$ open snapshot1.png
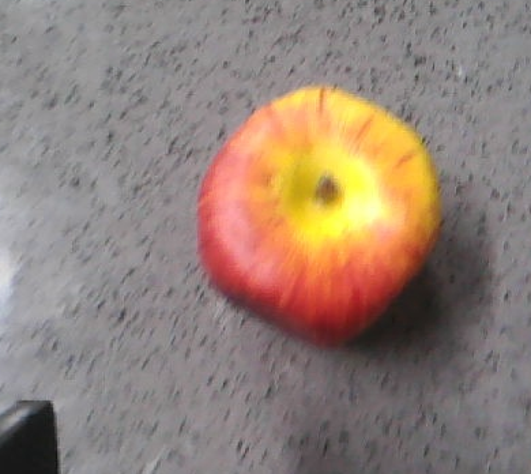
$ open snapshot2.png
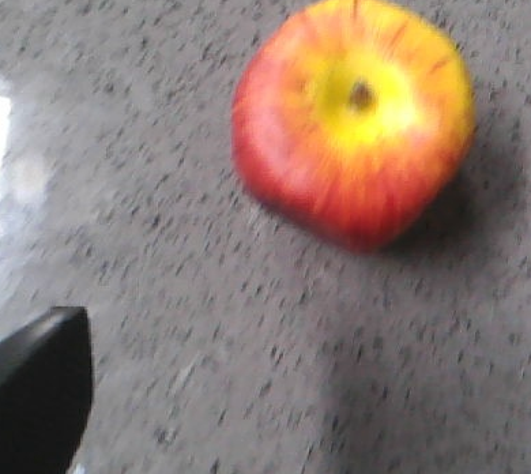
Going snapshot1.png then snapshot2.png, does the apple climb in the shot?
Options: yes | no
yes
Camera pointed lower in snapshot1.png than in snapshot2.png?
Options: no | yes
no
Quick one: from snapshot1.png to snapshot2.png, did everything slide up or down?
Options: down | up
up
